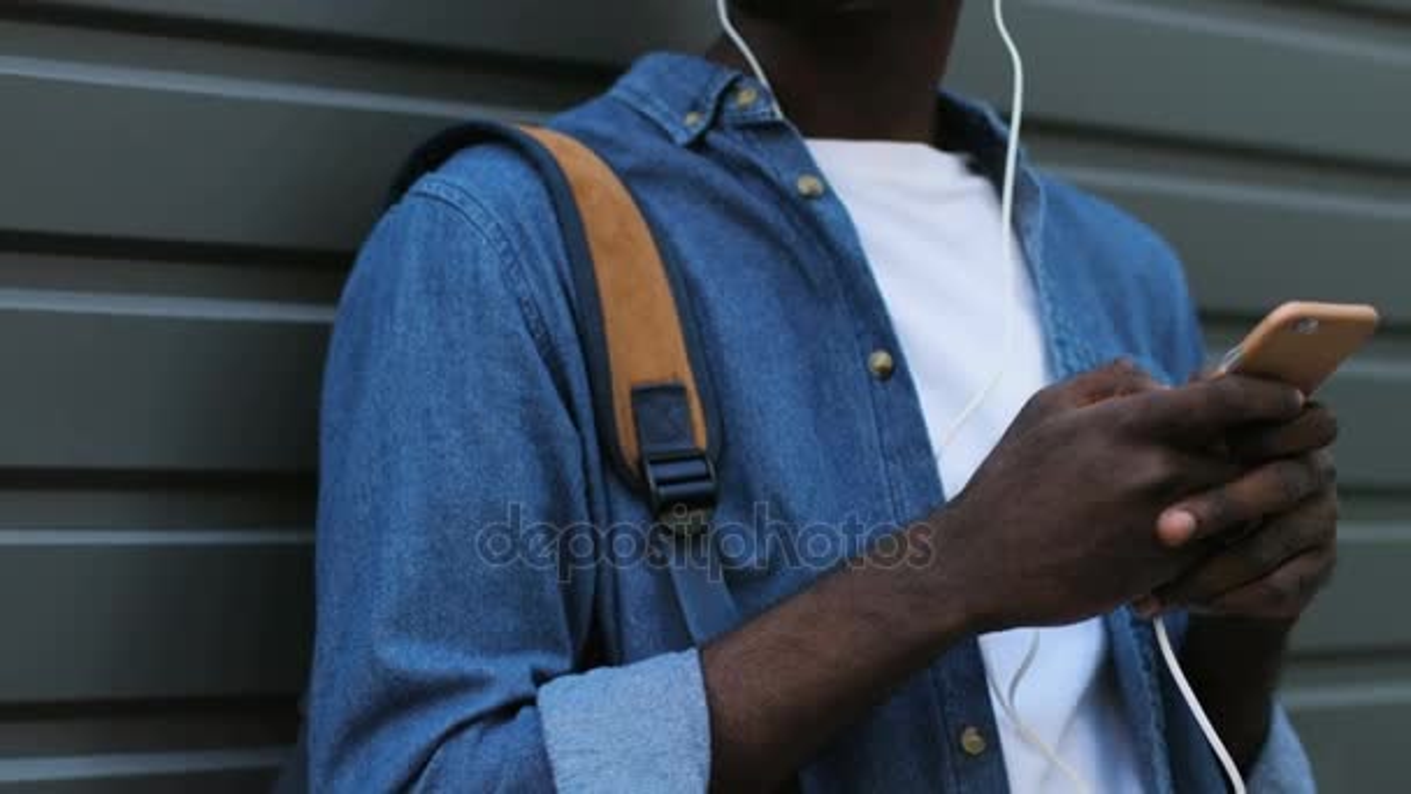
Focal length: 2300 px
[request] Give me the range from the camera to the smartphone @ x=1303, y=342.
1. 64.7 cm
2. 99.2 cm
3. 42.2 cm
[reply] 2
[request] How far off is the backpack strap buckle @ x=674, y=460 from whoever took this picture?
1. 108.4 cm
2. 69.5 cm
[reply] 1
[request] Give me the depth of the shirt collar @ x=753, y=105.
1. 209.4 cm
2. 356.4 cm
3. 123.0 cm
4. 72.3 cm
[reply] 3
